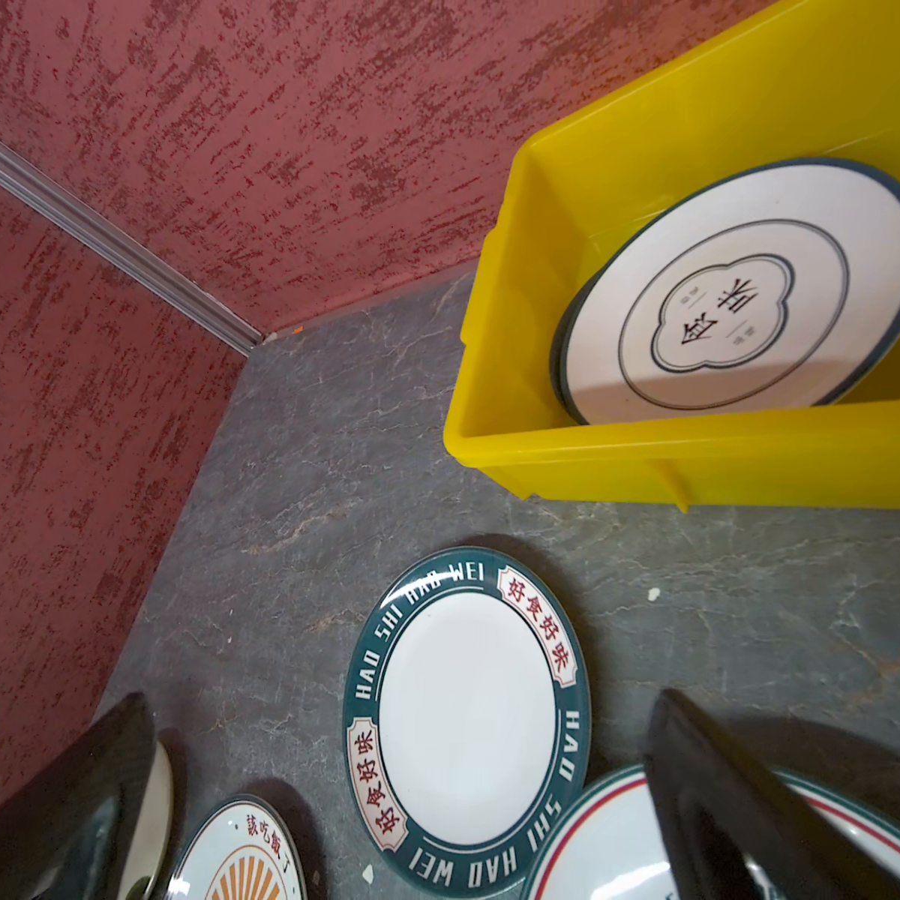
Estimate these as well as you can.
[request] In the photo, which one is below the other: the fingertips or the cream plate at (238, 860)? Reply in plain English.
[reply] In the photo, the cream plate at (238, 860) is below the fingertips.
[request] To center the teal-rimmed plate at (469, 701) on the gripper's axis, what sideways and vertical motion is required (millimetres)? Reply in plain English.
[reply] Shift 47 mm to the right and 191 mm down.
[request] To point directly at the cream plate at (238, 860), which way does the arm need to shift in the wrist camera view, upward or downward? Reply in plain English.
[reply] Down in the wrist-cam view.
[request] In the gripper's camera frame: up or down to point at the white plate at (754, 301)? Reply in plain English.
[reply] Looks like up.
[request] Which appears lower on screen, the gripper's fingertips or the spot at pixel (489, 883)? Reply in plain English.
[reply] In the picture, the spot at pixel (489, 883) appears lower than the gripper's fingertips.
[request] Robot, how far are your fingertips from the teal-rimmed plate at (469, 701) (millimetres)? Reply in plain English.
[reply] Something like 250 mm.
